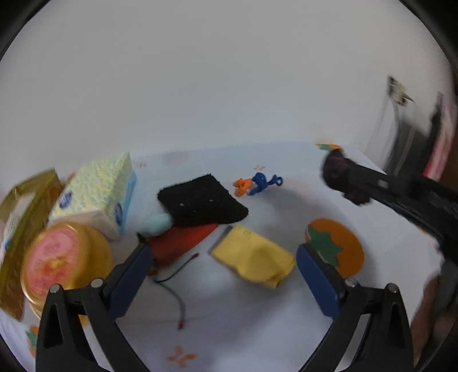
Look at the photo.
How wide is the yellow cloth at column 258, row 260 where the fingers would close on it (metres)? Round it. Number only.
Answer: 0.04
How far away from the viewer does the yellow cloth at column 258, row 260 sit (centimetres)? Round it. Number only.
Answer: 14
